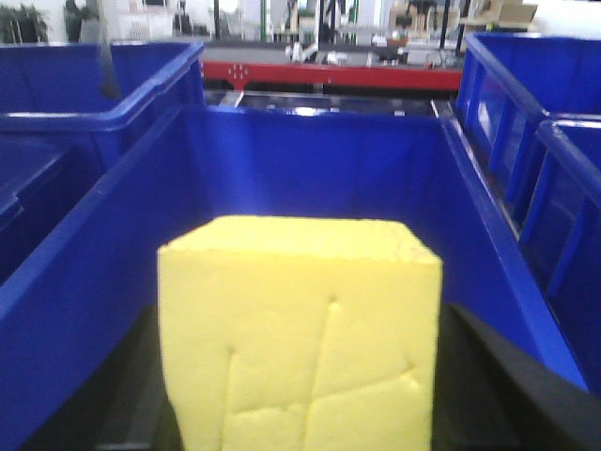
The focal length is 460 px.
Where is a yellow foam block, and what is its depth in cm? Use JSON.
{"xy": [299, 321], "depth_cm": 8.5}
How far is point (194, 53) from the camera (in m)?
0.725
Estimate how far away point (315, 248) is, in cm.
8.5
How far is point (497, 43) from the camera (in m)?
0.885
